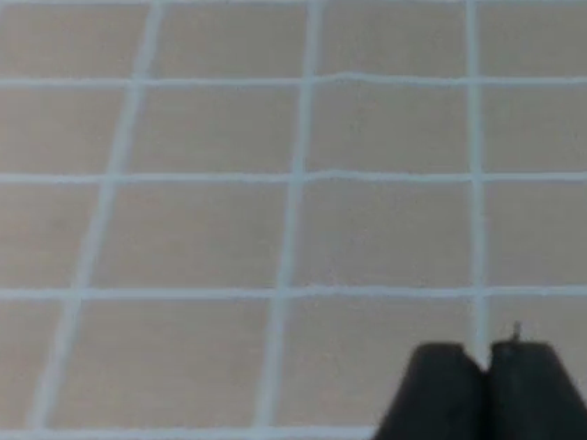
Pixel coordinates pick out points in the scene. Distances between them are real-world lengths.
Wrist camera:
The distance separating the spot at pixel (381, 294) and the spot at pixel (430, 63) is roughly 8.6 cm.
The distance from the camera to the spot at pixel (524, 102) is 33.8 cm.
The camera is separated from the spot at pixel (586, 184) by 31.7 cm.
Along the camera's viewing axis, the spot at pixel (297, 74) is 35.0 cm out.
